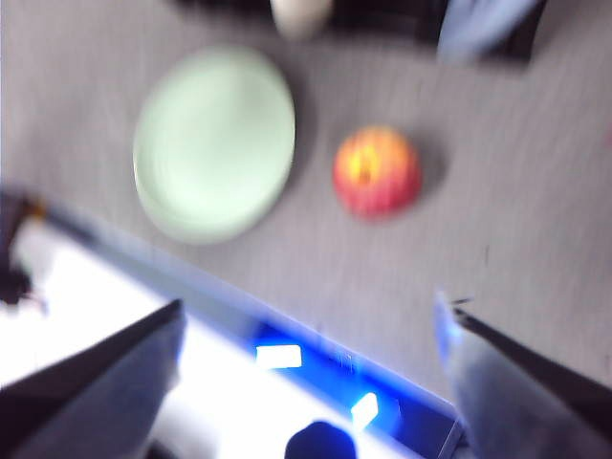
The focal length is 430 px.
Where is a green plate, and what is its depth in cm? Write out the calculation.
Position in the image: (215, 138)
Opposite edges: (214, 49), (214, 241)
Size in pixels = 241 - 49 = 192 px
Real size: about 22.5 cm
Depth = focal length * real size / size in pixels = 430 * 22.5 / 192 = 50.4 cm
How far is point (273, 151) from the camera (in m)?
0.442
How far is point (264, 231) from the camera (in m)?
0.440
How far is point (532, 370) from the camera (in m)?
0.090
